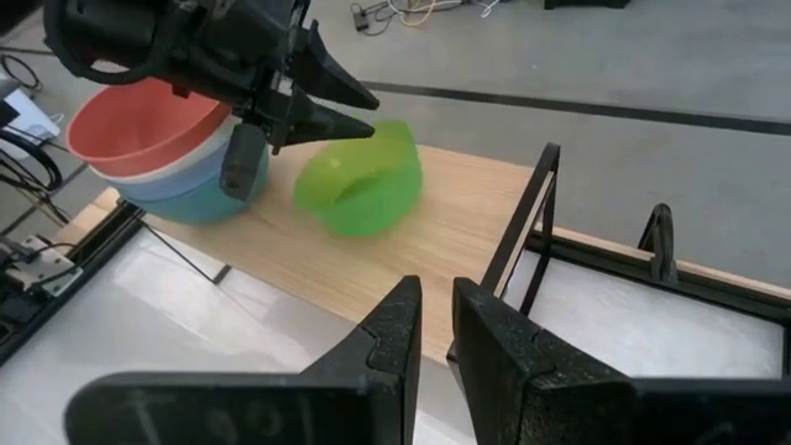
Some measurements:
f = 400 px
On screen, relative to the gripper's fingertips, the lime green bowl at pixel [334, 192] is higher.
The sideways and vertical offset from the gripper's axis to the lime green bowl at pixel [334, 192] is 7.0 centimeters to the left and 4.4 centimeters down.
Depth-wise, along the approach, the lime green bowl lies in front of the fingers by 25.6 centimeters.
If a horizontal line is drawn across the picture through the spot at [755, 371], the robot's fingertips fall above it.
